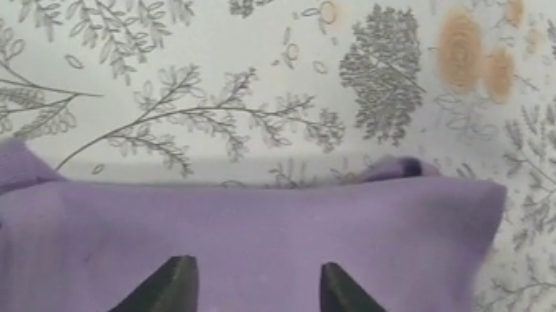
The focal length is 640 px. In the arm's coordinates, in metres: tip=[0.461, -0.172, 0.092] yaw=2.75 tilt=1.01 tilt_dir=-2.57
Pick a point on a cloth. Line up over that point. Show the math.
Cloth: pixel (40, 249)
Where the gripper would land: (127, 242)
Gap right in the image ≈ -0.027 m
Gap up in the image ≈ 0.002 m
Image right, in the arm's axes = (cos(yaw), sin(yaw)) = (cos(2.75), sin(2.75)) = (-0.924, 0.382)
Image up, in the arm's axes = (-sin(yaw), cos(yaw)) = (-0.382, -0.924)
Move = gap right · image right + gap up · image up = -0.027 · (-0.924, 0.382) + 0.002 · (-0.382, -0.924) = (0.024, -0.012) m
New position = tip + move = (0.461, -0.172) + (0.024, -0.012) = (0.485, -0.184) m
Distance to move = √(0.024² + (-0.012)²) = 0.027 m
Lined up to begin with (within 0.02 m)? 0.027 ≥ 0.02, so no
